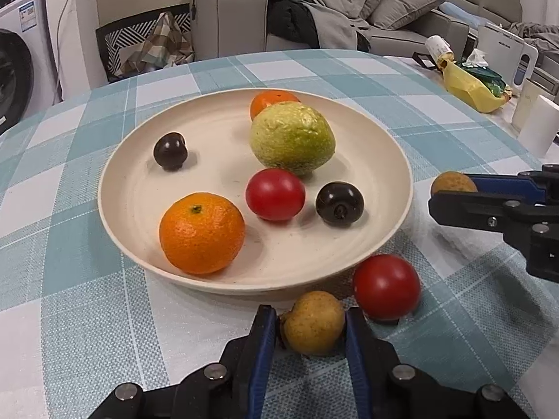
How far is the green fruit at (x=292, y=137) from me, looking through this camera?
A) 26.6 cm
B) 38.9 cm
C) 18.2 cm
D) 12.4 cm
C

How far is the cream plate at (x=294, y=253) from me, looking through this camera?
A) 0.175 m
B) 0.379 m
A

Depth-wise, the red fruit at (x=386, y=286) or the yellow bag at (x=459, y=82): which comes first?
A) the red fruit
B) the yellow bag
A

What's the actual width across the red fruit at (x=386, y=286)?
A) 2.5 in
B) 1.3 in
B

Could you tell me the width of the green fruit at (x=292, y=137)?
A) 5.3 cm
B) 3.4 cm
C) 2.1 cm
A

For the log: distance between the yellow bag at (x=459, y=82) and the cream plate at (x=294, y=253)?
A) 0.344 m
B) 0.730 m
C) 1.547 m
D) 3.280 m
B

